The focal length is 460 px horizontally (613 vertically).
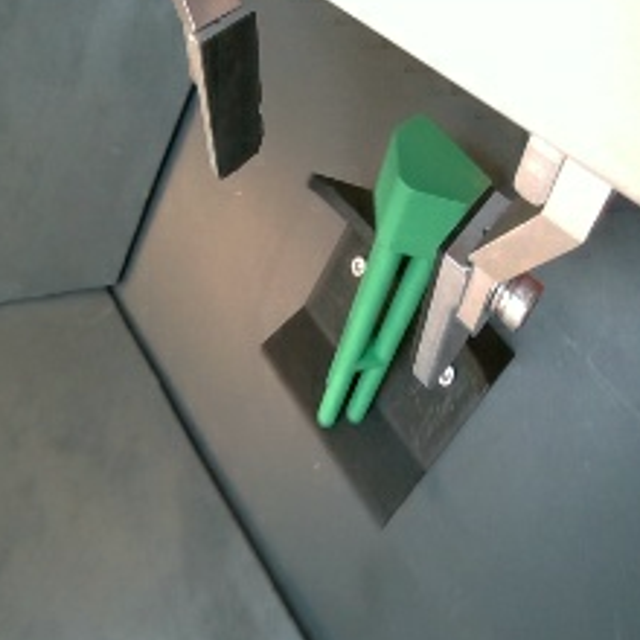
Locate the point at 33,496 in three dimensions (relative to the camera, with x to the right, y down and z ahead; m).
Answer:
(-0.245, 0.113, 0.374)

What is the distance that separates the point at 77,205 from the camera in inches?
15.81

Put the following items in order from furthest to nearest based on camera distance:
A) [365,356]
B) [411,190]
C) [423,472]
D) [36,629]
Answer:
[36,629] → [423,472] → [365,356] → [411,190]

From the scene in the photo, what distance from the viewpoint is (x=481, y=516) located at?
0.281 m

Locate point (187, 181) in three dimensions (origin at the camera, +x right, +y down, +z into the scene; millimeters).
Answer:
(-114, -89, 387)

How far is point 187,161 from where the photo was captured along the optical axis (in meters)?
0.385

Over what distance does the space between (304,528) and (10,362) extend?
0.304m

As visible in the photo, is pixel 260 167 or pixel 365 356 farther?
pixel 260 167

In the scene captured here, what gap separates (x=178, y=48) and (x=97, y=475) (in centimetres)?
27.6

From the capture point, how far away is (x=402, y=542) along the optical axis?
30.8 centimetres

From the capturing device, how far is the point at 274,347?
312 millimetres

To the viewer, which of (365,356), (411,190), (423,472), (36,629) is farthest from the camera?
(36,629)

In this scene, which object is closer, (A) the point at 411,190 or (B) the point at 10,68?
(A) the point at 411,190

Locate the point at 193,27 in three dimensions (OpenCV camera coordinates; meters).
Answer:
(-0.036, -0.062, 0.127)

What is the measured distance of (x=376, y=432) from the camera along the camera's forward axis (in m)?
0.296

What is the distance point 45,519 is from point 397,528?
0.289m

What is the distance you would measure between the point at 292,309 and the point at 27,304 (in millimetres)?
289

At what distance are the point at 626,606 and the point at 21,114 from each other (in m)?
0.493

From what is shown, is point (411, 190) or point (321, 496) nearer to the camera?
point (411, 190)

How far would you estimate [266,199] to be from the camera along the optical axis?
0.347m

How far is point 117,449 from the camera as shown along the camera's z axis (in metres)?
0.390

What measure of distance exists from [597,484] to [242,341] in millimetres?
250

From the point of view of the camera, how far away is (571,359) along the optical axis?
0.824 feet
